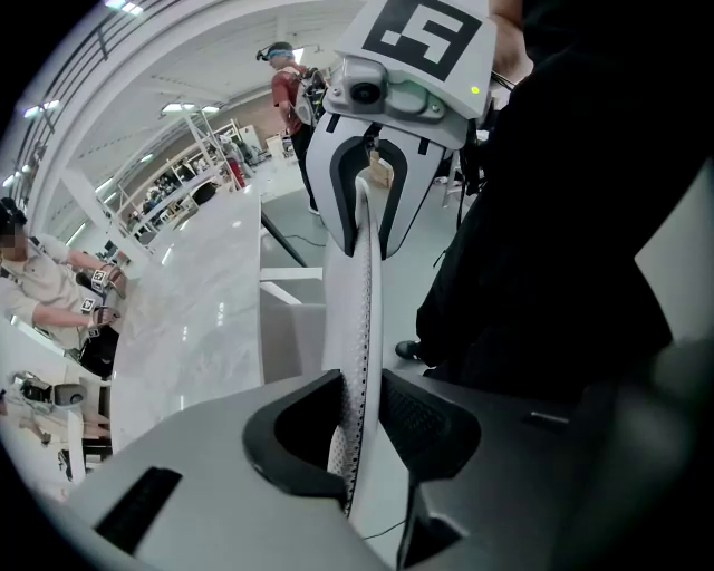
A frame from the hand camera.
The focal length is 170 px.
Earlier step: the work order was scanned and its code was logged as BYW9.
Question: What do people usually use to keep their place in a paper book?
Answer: A bookmark.

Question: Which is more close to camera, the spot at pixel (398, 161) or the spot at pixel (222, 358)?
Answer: spot at pixel (398, 161)

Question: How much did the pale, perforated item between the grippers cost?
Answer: Can't tell from a photo.

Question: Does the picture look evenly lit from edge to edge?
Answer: No, the room is bright, but the corners and the right side are very dark.

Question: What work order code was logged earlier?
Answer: The work order code logged was BYW9.

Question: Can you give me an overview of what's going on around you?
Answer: You are in a large indoor workspace with overhead lights, white beams and a pale, shiny tabletop. Two grippers hold a long, pale, perforated item in the middle of the view. Several people are around, including one in a red shirt standing in the background and one at the left with markers on the wrists.

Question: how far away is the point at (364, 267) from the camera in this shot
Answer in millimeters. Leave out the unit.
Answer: 131

